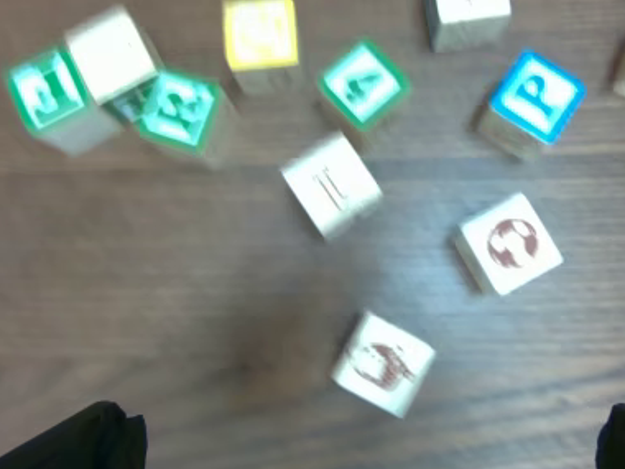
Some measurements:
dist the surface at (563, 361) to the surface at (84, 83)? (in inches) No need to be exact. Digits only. 10
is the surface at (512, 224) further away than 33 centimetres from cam nope
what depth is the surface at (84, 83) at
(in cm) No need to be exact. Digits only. 24
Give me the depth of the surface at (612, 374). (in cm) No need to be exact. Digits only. 23
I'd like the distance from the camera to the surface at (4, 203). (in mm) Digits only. 267
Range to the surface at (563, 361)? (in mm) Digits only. 229
